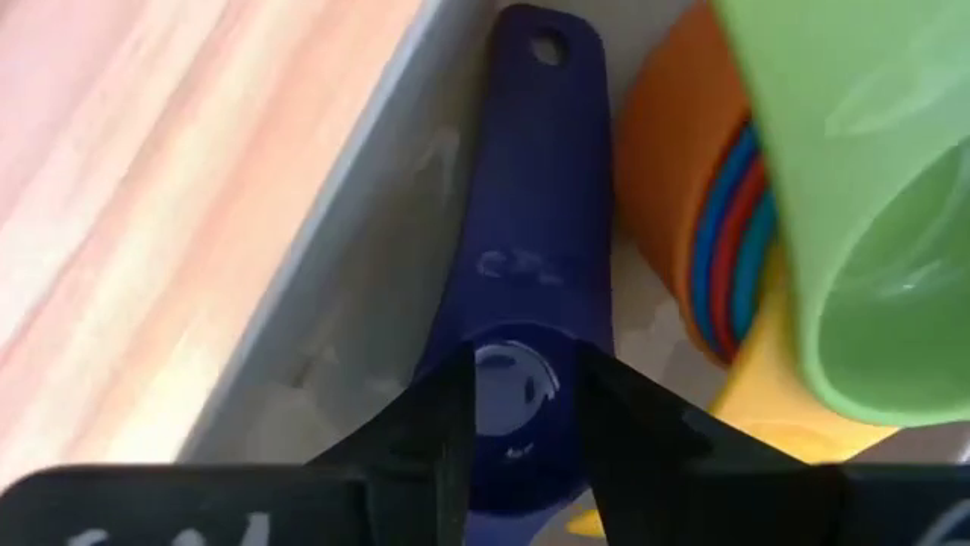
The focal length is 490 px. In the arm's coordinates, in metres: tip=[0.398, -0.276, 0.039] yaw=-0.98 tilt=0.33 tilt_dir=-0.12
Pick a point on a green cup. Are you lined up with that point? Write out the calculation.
Green cup: at (854, 62)
Spot straight below the gripper: (529, 359)
Offset right in the image: about 0.033 m
Offset up in the image: about 0.053 m
Image right, in the arm's axes = (cos(yaw), sin(yaw)) = (cos(-0.98), sin(-0.98)) = (0.557, -0.830)
Image up, in the arm's axes = (-sin(yaw), cos(yaw)) = (0.830, 0.557)
Move = offset right * image right + offset up * image up = 0.033 * (0.557, -0.830) + 0.053 * (0.830, 0.557) = (0.062, 0.002) m
Target = tip + move = (0.398, -0.276) + (0.062, 0.002) = (0.460, -0.274) m
Distance to move = sqrt(0.062^2 + 0.002^2) = 0.062 m
Lined up (within 0.02 m)? 0.062 >= 0.02, so no
